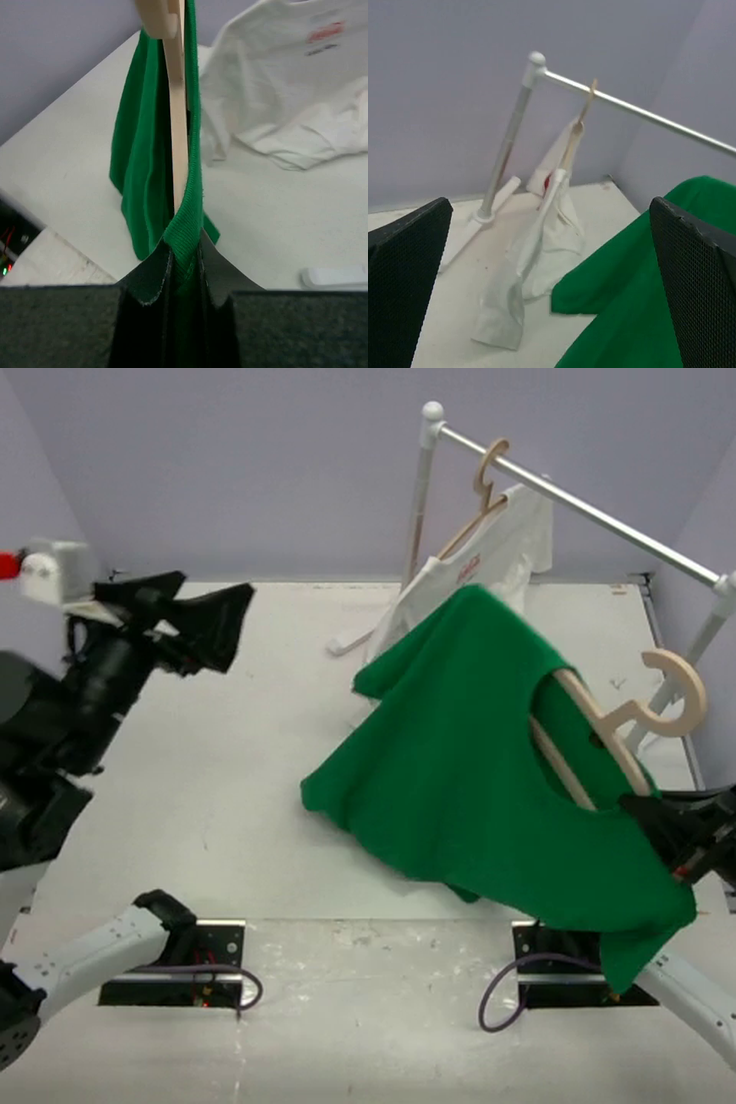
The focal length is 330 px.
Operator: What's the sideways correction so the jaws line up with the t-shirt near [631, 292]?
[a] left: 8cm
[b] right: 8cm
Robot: b
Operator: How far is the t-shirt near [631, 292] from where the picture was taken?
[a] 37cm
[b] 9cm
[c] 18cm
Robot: a
